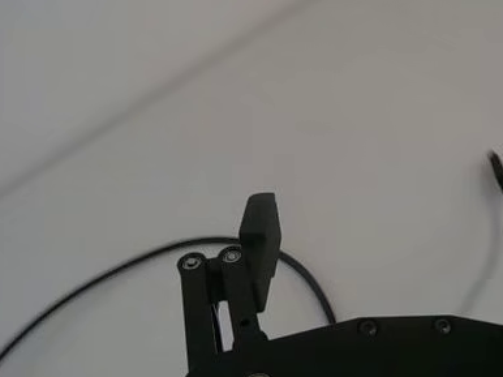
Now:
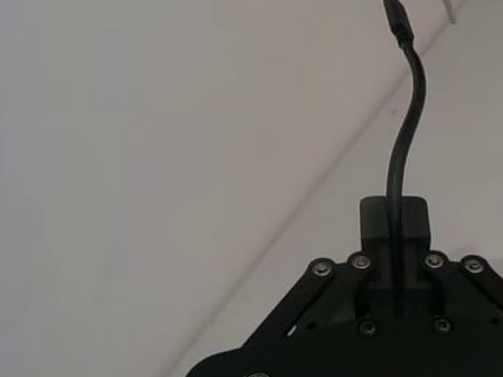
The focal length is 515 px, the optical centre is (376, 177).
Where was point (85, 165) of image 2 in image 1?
out of view
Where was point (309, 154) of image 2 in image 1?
[380, 15]
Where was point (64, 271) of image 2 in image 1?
[81, 26]
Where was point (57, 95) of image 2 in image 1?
out of view
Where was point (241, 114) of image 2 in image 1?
out of view
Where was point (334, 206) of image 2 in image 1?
[389, 79]
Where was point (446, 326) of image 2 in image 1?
on the gripper
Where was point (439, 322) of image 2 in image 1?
on the gripper
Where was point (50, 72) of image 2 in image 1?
out of view
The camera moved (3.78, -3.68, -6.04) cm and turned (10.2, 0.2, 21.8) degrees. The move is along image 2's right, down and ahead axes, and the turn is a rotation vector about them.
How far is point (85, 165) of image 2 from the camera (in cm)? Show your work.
Same point in image 1: out of view, so can't triangulate
Estimated depth ≈ 43.7 cm
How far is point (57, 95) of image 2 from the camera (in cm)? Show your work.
Same point in image 1: out of view, so can't triangulate
Estimated depth ≈ 42.2 cm
